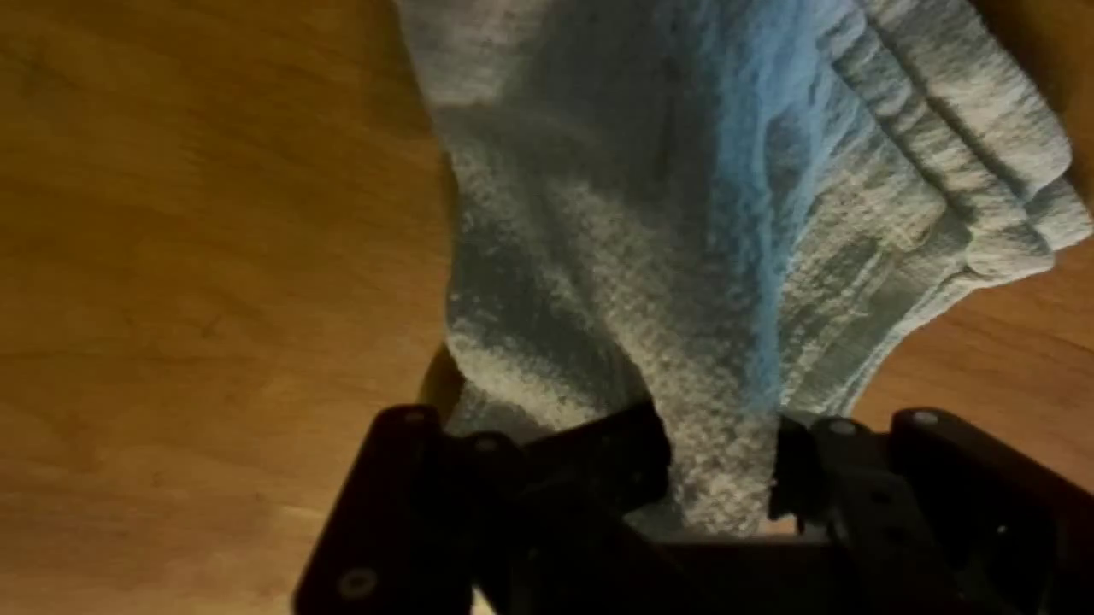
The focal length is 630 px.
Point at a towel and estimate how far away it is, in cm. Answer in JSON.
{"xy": [639, 284], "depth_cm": 13.3}
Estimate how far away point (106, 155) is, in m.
0.151
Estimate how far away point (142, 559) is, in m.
0.250
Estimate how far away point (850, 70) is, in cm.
14.5
